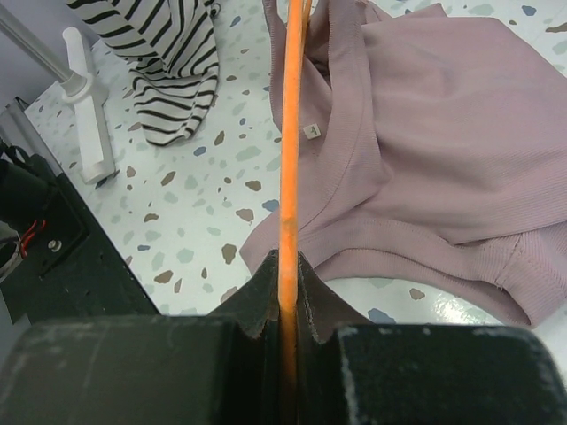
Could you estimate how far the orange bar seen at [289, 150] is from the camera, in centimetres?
10.8 cm
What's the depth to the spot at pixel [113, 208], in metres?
0.390 m
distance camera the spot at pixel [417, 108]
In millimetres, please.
265 mm
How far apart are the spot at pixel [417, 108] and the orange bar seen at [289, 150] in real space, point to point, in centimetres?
19.5 cm
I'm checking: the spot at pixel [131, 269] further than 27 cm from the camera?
yes
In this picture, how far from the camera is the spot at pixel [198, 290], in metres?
0.305 m
